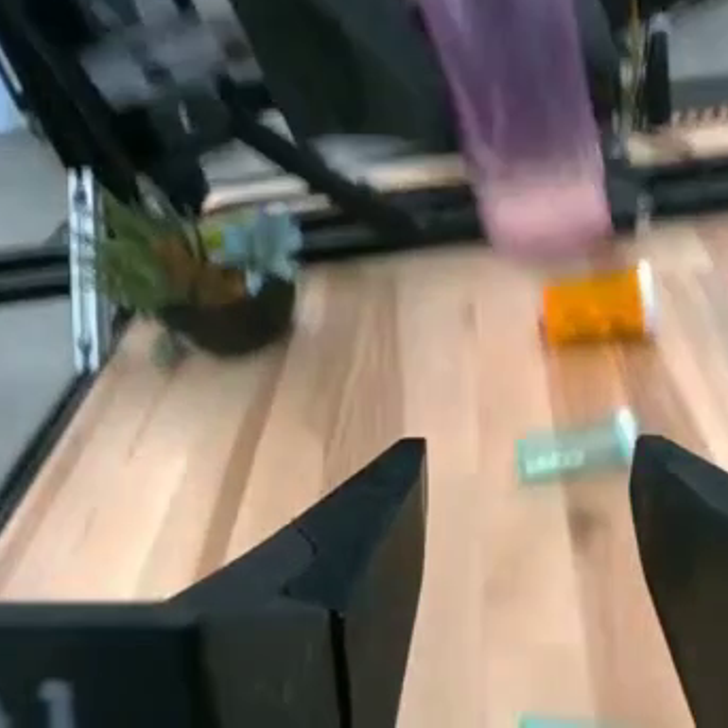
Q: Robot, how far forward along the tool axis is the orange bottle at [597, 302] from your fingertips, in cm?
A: Around 32.3 centimetres to go.
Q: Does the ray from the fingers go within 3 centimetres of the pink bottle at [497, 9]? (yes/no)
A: No
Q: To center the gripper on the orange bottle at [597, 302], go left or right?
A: Right!
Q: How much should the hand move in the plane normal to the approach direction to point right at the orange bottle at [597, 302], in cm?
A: Shift 7.1 centimetres right and 6.8 centimetres down.
